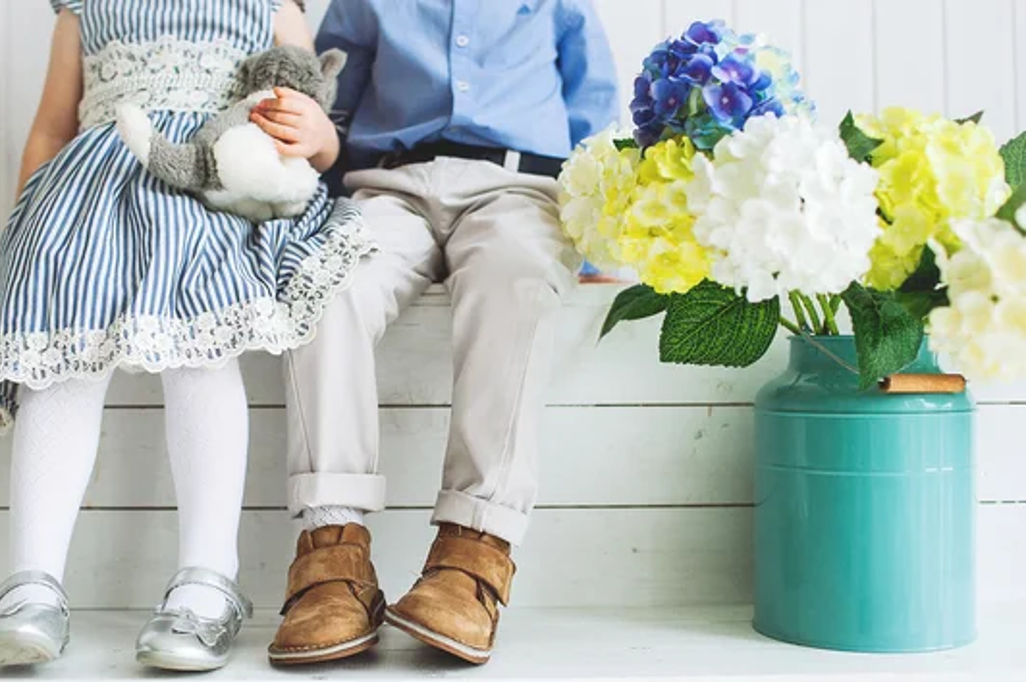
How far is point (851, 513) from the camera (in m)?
0.938
